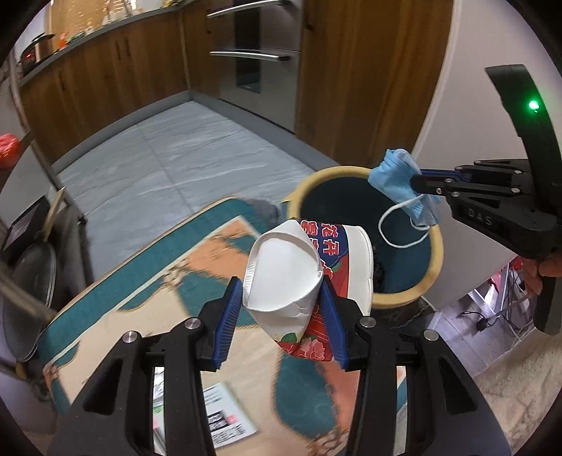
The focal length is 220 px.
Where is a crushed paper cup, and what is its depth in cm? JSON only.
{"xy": [283, 276], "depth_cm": 11.1}
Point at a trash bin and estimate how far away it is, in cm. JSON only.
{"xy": [338, 193], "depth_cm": 39.7}
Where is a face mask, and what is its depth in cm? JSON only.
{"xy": [391, 178], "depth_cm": 18.3}
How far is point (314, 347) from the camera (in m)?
0.11
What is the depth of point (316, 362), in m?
0.21
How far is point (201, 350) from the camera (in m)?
0.06
